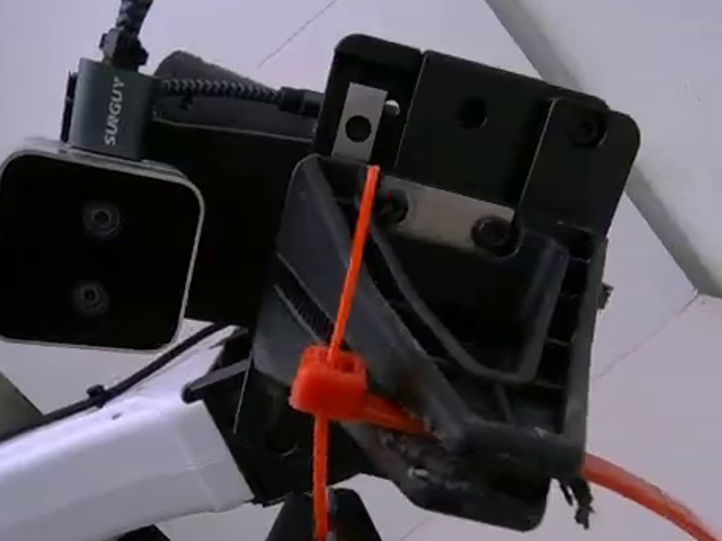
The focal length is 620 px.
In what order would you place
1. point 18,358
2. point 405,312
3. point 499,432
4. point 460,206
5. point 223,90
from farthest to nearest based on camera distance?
point 18,358 > point 223,90 > point 460,206 > point 405,312 > point 499,432

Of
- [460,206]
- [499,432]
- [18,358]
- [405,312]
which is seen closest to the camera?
[499,432]

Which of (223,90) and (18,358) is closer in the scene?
(223,90)

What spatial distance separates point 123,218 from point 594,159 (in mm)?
98

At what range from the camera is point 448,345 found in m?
0.079

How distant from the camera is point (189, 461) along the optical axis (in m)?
0.236

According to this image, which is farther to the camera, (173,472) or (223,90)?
(173,472)

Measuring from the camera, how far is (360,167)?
4.75 inches

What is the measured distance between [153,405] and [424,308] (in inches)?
7.35

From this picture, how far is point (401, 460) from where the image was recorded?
7.2 cm

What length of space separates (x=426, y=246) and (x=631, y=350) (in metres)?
0.831

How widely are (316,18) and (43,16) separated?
325 mm

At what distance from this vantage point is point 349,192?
0.116 m

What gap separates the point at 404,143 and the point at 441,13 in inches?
27.92

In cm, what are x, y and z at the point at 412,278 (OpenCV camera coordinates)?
(1.0, 0.2, 11.8)

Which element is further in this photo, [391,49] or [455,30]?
[455,30]

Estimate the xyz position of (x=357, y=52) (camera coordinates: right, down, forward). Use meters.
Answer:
(-0.001, -0.047, 0.136)

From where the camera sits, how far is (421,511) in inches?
33.18

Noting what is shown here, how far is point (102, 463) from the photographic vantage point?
9.56 inches

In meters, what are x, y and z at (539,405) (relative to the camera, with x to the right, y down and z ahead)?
(0.021, 0.016, 0.075)

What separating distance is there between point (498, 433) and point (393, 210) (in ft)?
0.207

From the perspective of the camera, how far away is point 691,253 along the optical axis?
852 mm

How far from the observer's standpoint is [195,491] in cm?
23.9
